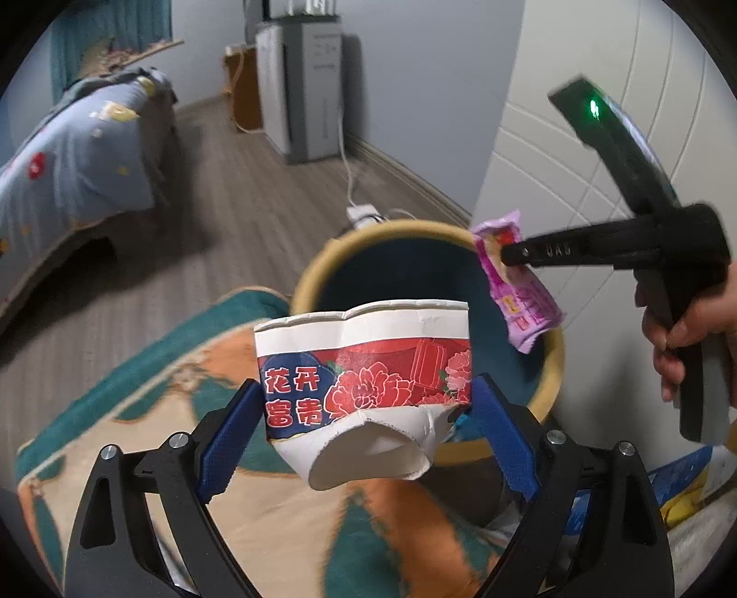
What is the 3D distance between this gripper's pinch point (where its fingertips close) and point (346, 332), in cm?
2.6

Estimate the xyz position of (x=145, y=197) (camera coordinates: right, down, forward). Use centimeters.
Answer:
(-56.9, -27.1, 51.7)

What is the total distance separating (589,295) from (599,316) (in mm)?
34

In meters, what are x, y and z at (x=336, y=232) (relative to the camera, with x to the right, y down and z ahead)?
(-0.087, -0.187, 0.722)

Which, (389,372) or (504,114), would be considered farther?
(504,114)

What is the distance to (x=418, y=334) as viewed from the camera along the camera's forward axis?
11.9 cm

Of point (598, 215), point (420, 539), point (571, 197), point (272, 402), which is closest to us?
point (272, 402)

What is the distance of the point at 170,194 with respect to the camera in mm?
867

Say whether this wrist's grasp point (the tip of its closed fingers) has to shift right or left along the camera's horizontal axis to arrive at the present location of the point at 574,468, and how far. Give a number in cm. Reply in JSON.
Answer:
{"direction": "right", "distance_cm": 5.6}

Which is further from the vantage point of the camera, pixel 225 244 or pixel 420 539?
pixel 225 244

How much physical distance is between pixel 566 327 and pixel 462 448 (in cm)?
31.9

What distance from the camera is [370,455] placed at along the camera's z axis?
0.315 ft

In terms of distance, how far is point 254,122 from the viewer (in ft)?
4.095

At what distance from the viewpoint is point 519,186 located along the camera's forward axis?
36.1 centimetres

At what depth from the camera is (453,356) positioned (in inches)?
4.63

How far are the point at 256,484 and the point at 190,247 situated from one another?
72.2cm

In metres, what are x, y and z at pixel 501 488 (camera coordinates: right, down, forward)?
(0.220, 0.307, 0.360)

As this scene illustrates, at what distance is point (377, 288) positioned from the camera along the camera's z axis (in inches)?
13.65

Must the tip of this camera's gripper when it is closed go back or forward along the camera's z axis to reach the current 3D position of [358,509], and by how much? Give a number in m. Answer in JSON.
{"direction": "forward", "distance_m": 0.032}

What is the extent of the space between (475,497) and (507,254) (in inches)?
15.07

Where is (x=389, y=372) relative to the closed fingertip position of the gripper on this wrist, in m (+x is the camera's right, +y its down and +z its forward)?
(0.008, -0.007, -0.019)

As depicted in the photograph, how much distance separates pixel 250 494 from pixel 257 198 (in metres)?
0.859

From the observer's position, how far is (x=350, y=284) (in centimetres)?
31.2

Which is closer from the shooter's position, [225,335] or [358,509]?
[358,509]

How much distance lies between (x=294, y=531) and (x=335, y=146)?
1171mm

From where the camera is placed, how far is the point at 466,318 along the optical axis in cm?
12.5

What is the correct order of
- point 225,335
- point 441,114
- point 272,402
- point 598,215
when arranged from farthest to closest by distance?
point 441,114 > point 598,215 > point 225,335 > point 272,402
